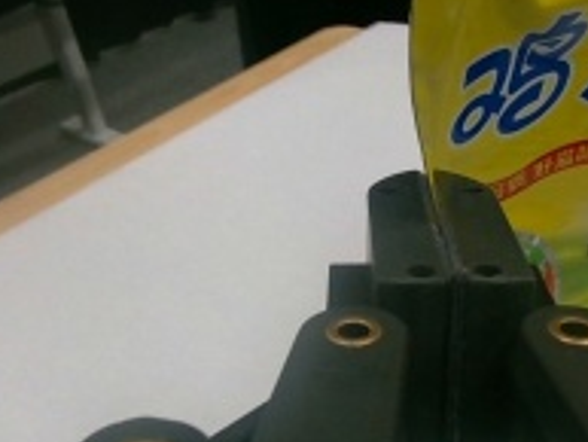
(1) Identify whichever of the point at (175, 275) and the point at (385, 364) lies farther from the camera. Tell me briefly.
Solution: The point at (175, 275).
(2) Find the depth of the point at (56, 53). Answer in a sentence.
Solution: Its depth is about 69.3 inches.
(3) Which is farther from the spot the photo was taken from, the point at (501, 358) or the point at (25, 160)? Answer in a sentence.
Solution: The point at (25, 160) is more distant.
(4) What's the camera depth reading for the point at (388, 361)? Answer in a sentence.
Solution: It's about 2.7 inches away.
(5) distance camera the point at (135, 126)
Tell me briefly.
Solution: Somewhere near 73.6 inches.
